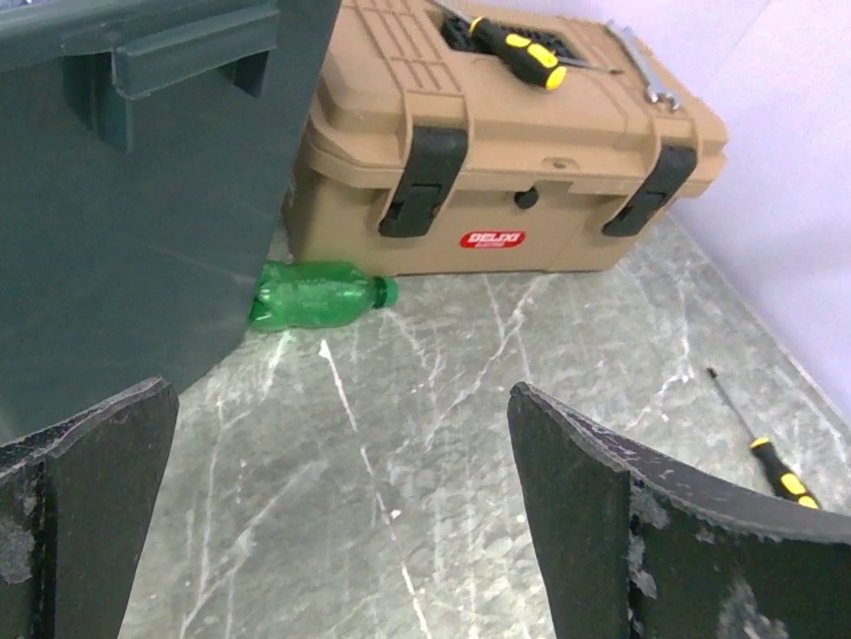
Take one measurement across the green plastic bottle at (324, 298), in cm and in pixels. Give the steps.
Real span ≈ 6.2 cm
Endpoints: (324, 262), (324, 327)
Span in the image = 327 - 262 = 65 px
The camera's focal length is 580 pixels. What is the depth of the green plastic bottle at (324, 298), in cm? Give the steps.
Distance from the camera = focal length · real span / span in the image = 580 · 6.2 / 65 = 55.3 cm
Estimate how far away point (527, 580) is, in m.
0.46
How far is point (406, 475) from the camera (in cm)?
48.7
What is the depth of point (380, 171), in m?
0.45
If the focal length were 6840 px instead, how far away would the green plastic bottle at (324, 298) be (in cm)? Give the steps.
Distance from the camera = focal length · real span / span in the image = 6840 · 6.2 / 65 = 652.4 cm
